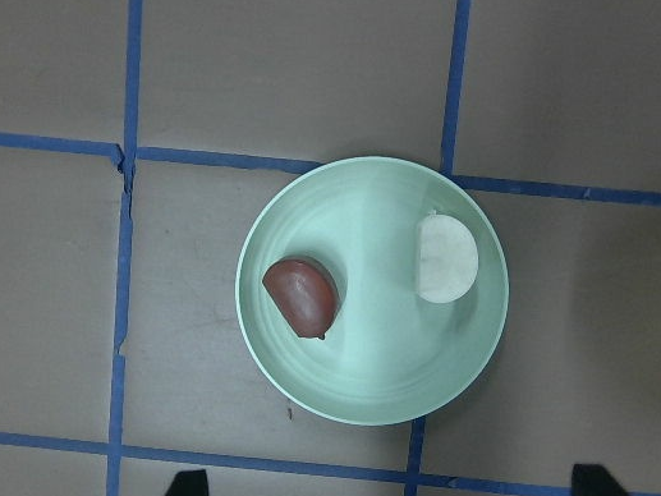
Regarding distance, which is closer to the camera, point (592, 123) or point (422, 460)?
point (592, 123)

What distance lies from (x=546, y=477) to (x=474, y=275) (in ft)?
0.622

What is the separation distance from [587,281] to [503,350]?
3.29 inches

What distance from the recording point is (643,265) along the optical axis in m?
0.451

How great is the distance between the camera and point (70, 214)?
0.461 metres

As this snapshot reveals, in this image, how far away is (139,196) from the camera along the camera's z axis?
1.504ft

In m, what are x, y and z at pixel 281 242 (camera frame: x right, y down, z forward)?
(-0.036, -0.004, 0.446)

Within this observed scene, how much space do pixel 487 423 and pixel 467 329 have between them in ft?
0.270

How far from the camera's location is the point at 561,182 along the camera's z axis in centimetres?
44.7

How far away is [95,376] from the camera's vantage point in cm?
47.3

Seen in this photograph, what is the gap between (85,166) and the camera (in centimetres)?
45.7

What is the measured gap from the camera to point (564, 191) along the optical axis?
1.469ft

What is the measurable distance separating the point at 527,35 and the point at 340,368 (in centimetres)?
28.6

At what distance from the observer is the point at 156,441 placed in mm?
477

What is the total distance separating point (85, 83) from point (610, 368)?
45.9cm

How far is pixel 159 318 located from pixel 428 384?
0.712 ft

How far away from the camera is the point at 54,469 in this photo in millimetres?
481

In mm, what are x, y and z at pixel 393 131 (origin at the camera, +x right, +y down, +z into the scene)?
(47, -88, 448)

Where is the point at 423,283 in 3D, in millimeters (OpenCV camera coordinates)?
(66, 25, 415)
